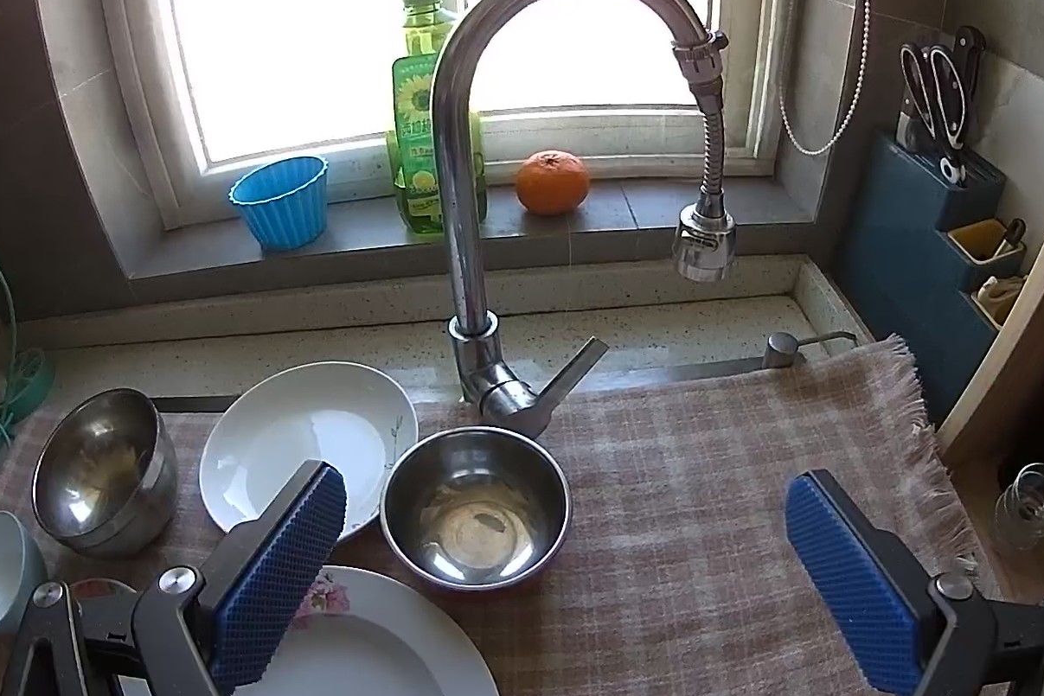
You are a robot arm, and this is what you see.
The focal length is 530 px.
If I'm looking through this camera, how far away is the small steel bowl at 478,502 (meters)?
0.329 m
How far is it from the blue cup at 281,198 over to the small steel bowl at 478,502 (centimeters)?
34.6 cm
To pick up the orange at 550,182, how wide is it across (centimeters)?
7.4 cm
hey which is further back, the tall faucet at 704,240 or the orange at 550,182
The orange
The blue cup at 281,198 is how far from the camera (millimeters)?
457 mm
